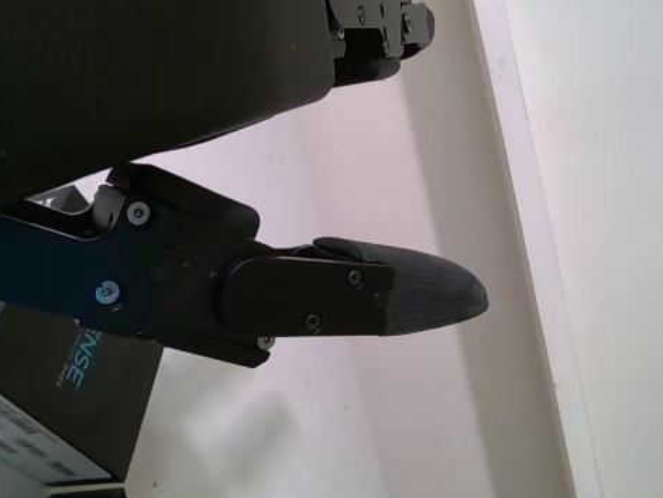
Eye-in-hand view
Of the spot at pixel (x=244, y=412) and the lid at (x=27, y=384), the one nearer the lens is the lid at (x=27, y=384).
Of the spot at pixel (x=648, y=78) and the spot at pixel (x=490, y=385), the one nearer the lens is the spot at pixel (x=648, y=78).
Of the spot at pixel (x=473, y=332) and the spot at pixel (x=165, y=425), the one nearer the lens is the spot at pixel (x=165, y=425).
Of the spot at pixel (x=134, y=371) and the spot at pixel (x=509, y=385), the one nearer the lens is the spot at pixel (x=134, y=371).
